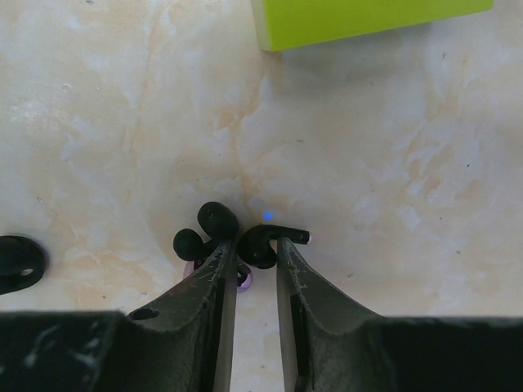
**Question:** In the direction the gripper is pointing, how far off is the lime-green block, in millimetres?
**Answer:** ~17 mm

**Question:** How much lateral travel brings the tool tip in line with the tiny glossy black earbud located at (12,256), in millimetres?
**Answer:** left 95 mm

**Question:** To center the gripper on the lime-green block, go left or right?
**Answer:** right

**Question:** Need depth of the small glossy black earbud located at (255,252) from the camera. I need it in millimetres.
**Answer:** ~149 mm

